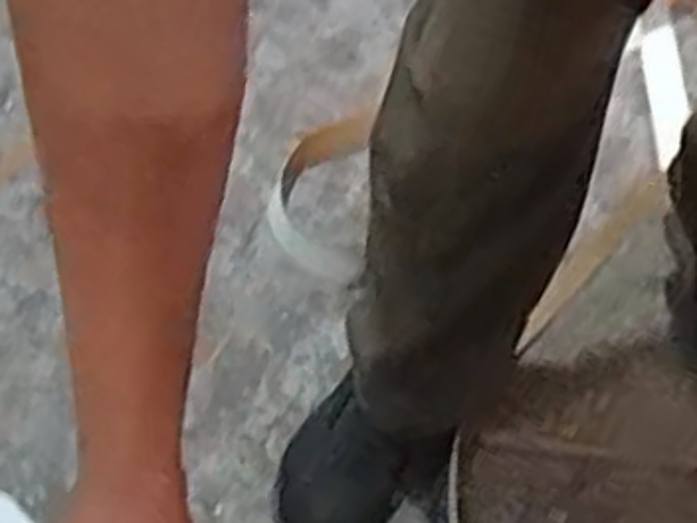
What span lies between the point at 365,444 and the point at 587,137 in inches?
15.45

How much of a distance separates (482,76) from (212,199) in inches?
12.64

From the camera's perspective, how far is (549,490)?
110.5cm

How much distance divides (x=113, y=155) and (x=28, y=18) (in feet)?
0.174

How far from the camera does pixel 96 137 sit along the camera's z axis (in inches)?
14.47

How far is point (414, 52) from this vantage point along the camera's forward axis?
736 millimetres

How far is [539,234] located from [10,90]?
0.732 meters

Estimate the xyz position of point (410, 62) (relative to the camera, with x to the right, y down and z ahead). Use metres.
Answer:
(0.038, -0.127, 0.739)

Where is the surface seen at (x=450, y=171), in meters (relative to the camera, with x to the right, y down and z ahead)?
(0.064, -0.058, 0.752)

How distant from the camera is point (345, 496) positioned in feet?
3.439

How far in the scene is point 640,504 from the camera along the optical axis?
1.114 m

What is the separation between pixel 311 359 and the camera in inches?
44.84

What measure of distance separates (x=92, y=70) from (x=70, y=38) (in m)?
0.012

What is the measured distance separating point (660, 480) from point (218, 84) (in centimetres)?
85.6

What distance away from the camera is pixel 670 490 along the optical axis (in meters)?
1.129

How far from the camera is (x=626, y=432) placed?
3.790ft

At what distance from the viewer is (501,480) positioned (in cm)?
110.0

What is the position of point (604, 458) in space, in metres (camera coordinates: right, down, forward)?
(0.242, 0.190, 1.134)
